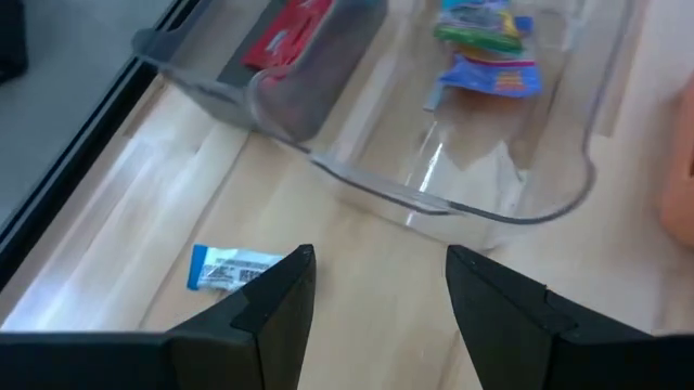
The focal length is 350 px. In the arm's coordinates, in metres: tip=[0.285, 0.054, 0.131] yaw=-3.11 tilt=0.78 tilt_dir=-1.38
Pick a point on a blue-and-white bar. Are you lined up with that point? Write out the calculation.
Blue-and-white bar: pixel (234, 269)
Going straight down, the gripper lands at: (398, 310)
Gap right in the image ≈ -0.113 m
Gap up in the image ≈ 0.030 m
Image right, in the arm's axes = (cos(yaw), sin(yaw)) = (cos(-3.11), sin(-3.11)) = (-1.000, -0.032)
Image up, in the arm's axes = (-sin(yaw), cos(yaw)) = (0.032, -1.000)
Move = gap right × image right + gap up × image up = -0.113 × (-1.000, -0.032) + 0.030 × (0.032, -1.000) = (0.114, -0.026) m
Target = tip + move = (0.285, 0.054) + (0.114, -0.026) = (0.399, 0.028) m
Length of the move = √(0.114² + (-0.026)²) = 0.117 m
Lined up (within 0.02 m)? 0.117 ≥ 0.02, so no
